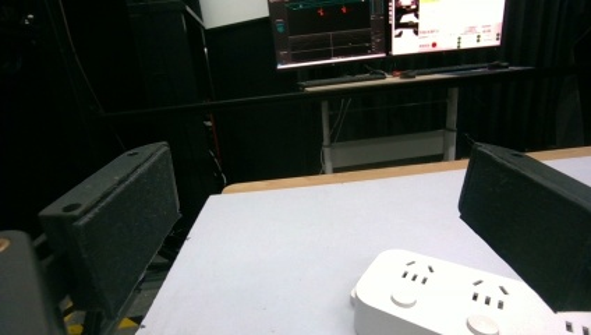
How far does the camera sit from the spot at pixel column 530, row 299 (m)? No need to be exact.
0.18
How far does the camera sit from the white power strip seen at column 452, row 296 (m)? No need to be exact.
0.19
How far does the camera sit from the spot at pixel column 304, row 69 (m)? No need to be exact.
1.75
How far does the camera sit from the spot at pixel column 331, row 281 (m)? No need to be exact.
0.26
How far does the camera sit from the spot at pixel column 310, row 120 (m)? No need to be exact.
2.13
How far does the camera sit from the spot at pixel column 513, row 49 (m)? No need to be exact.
2.14
